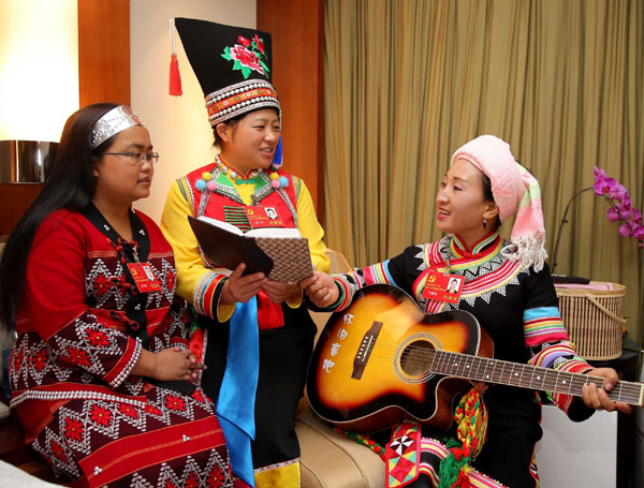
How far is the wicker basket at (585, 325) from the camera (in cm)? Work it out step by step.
Opposite edges: (591, 281), (591, 361)
Physical size ≈ 31.3 cm
Size in pixels = 361 - 281 = 80 px
Focal length ≈ 560 px
Distance from the camera = focal length · physical size / size in pixels = 560 · 31.3 / 80 = 219.1 cm
